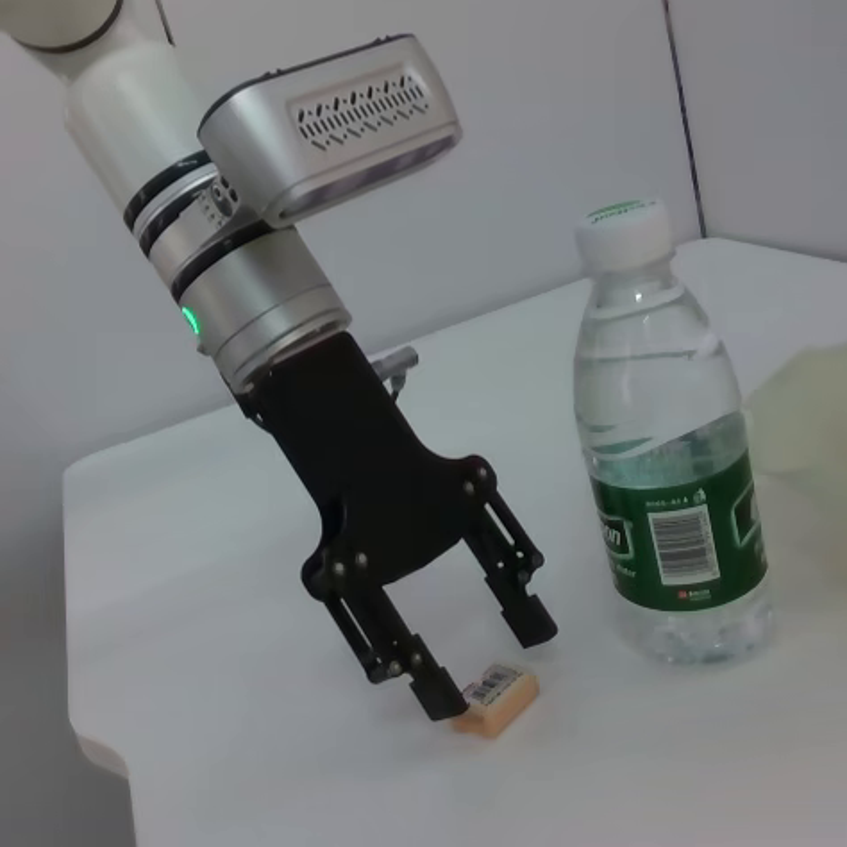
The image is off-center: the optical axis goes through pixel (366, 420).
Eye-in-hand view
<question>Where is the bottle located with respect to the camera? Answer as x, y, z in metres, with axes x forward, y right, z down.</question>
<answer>(0.392, 0.107, 0.003)</answer>
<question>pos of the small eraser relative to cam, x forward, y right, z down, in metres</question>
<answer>(0.425, 0.055, 0.106)</answer>
